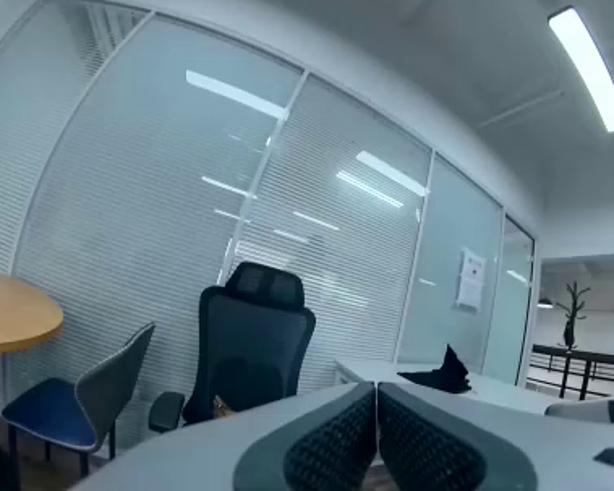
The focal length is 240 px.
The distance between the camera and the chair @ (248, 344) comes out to 105 cm.
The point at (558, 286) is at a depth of 228 cm.
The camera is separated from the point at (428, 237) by 163 cm.
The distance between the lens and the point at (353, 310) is 139 cm.
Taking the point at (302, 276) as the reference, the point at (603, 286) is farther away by 53 cm.
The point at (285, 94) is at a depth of 142 cm.
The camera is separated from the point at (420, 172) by 169 cm.
